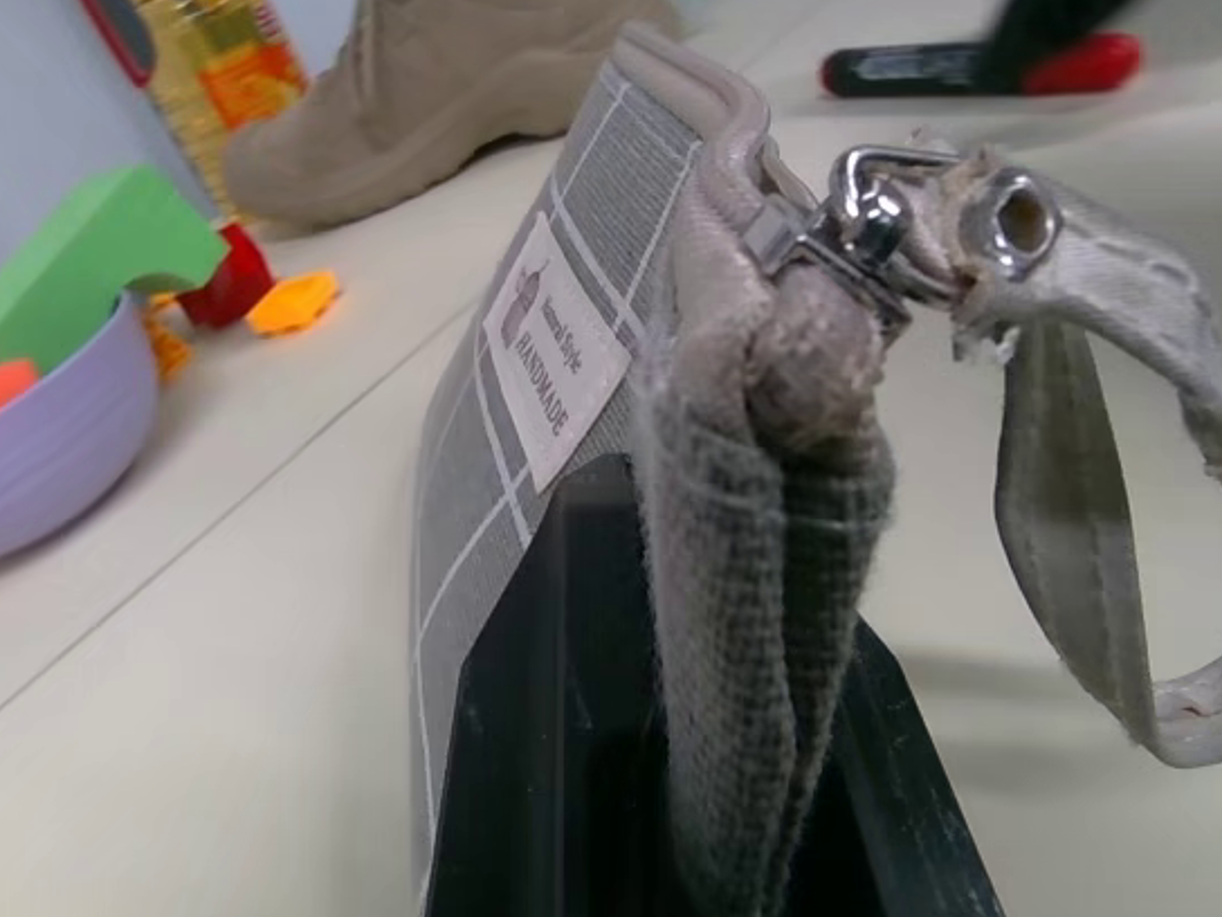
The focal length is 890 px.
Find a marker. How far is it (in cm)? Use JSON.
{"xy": [1099, 61], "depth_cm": 28.8}
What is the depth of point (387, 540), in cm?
23.3
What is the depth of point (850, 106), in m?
0.367
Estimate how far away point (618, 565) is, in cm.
6.9
